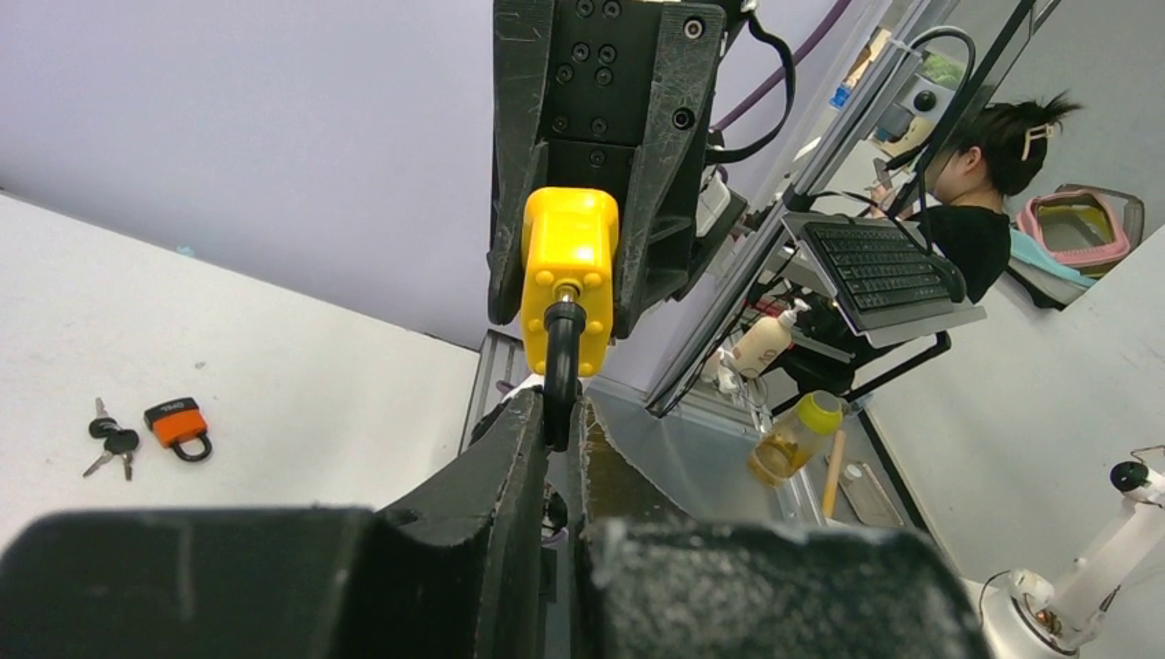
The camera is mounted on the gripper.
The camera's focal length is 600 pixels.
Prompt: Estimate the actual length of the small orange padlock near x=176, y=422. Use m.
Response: Roughly 0.070 meters.

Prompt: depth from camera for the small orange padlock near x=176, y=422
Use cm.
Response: Roughly 60.0 centimeters.

